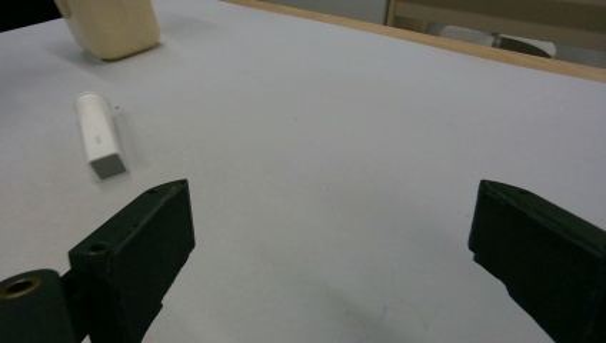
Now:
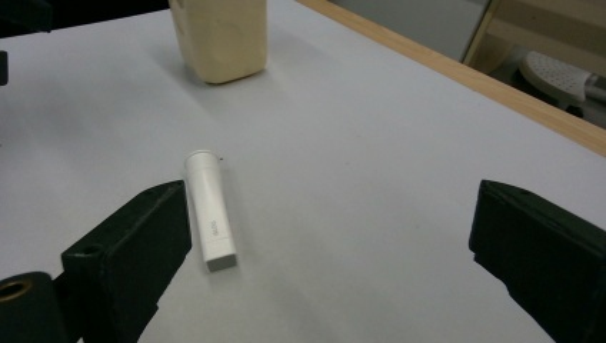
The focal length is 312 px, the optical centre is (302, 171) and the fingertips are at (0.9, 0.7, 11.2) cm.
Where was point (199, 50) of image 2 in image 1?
[87, 28]
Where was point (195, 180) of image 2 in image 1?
[82, 114]
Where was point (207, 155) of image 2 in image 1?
[95, 95]
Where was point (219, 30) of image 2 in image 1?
[104, 8]
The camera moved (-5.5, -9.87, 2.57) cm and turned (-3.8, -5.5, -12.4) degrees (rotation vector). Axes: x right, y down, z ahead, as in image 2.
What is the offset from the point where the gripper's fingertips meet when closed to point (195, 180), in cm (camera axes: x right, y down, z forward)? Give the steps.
In image 1: (82, 114)
Lens distortion: small
With the camera's turn undone = (82, 114) rotated by (3.8, 5.5, 12.4) degrees = (139, 55)
Shift in y = 55 - 180 = -125 px
Pixels from centre = 55 - 171 = -116 px
Depth = (focal length * move down - pixels from centre * move ahead) / shift = (312 * (-9.87) - (-116) * 2.57) / (-125) = (-3079.44 - (-298.12)) / (-125) = -2781.32 / (-125) = 22.3 cm
Right of the camera = (x - centre x) * depth / focal length = (195 - 302) * 22.3 / 312 = -7.6 cm
Down from the camera = (y - centre y) * depth / focal length = (180 - 171) * 22.3 / 312 = 0.6 cm
Offset = (right, down, depth) - fingertips = (-7.6, 0.6, 22.3) - (0.9, 0.7, 11.2) = (-8.5, -0.1, 11.1) cm
Between the fingers? no
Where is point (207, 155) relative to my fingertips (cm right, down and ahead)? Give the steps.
In image 1: (95, 95)
Lens distortion: small
With the camera's turn undone = (95, 95) rotated by (3.8, 5.5, 12.4) degrees = (154, 39)
Shift in y = 39 - 155 = -116 px
Pixels from centre = 39 - 171 = -132 px
Depth = (focal length * move down - pixels from centre * move ahead) / shift = (312 * (-9.87) - (-132) * 2.57) / (-116) = (-3079.44 - (-339.24)) / (-116) = -2740.2 / (-116) = 23.6 cm
Right of the camera = (x - centre x) * depth / focal length = (207 - 302) * 23.6 / 312 = -7.2 cm
Down from the camera = (y - centre y) * depth / focal length = (155 - 171) * 23.6 / 312 = -1.2 cm
Offset = (right, down, depth) - fingertips = (-7.2, -1.2, 23.6) - (0.9, 0.7, 11.2) = (-8.1, -1.9, 12.4) cm
Between the fingers? no
